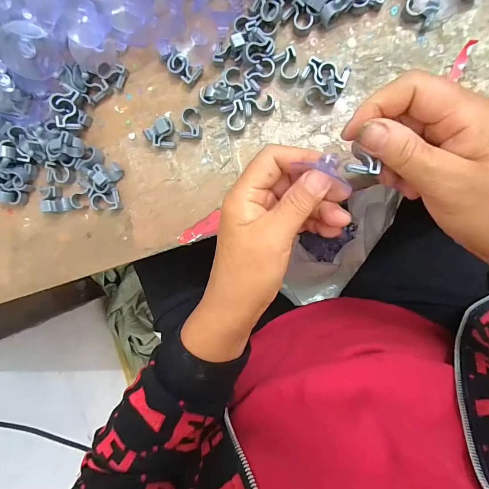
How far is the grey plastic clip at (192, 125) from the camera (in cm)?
26.6
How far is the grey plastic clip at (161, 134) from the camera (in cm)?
26.7
